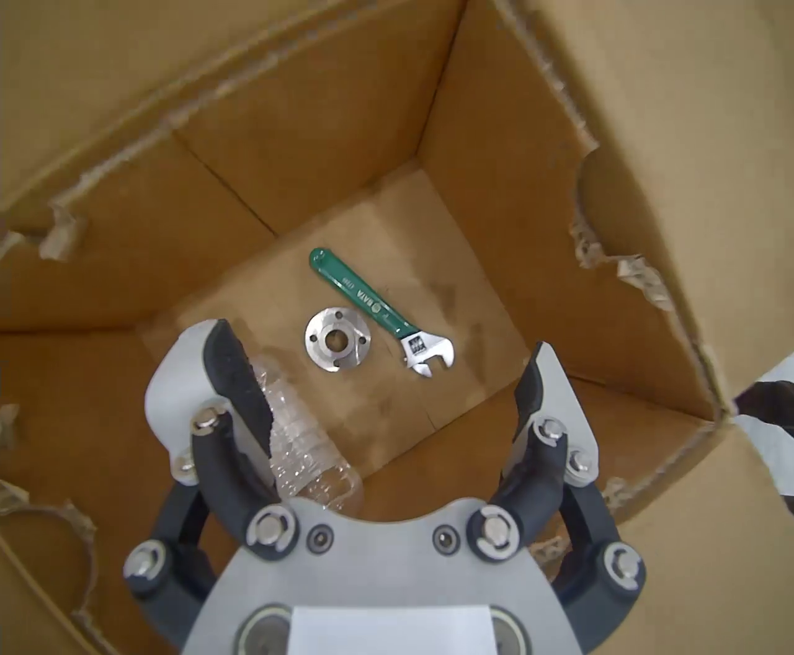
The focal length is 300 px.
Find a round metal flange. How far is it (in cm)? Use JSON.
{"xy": [337, 337], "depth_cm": 26.5}
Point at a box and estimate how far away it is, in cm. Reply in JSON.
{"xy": [423, 139], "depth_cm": 23.3}
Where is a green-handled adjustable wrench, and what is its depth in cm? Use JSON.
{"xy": [420, 347], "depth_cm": 26.4}
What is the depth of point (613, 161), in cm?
10.9
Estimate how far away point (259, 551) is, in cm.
5.5
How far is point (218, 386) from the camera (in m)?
0.08
